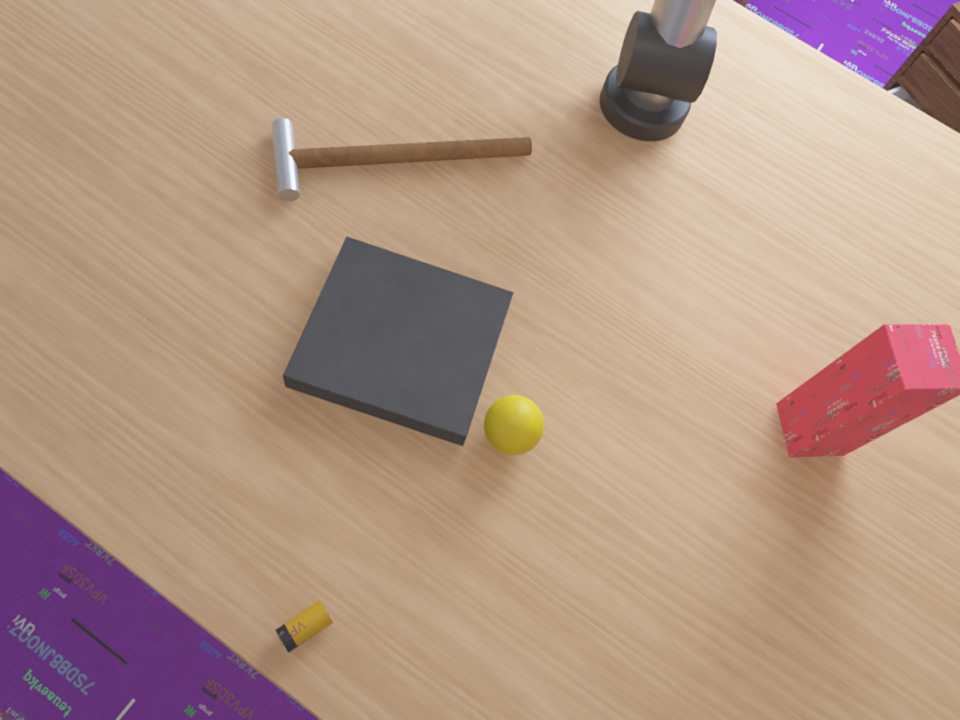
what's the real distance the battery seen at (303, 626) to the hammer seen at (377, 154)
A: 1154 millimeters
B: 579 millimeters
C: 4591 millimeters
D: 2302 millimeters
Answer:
B: 579 millimeters
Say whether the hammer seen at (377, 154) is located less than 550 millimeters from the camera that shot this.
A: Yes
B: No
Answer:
B: No
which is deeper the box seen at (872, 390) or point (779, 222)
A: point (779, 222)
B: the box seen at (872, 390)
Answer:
A: point (779, 222)
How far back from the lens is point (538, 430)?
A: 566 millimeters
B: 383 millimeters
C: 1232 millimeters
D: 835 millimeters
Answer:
D: 835 millimeters
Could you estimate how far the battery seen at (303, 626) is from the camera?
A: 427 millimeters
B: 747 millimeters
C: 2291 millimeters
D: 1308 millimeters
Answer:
B: 747 millimeters
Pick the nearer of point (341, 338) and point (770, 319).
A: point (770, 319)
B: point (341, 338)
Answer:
B: point (341, 338)
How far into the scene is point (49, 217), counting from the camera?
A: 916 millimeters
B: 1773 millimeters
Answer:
A: 916 millimeters
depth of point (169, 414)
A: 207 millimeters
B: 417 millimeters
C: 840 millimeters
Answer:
C: 840 millimeters
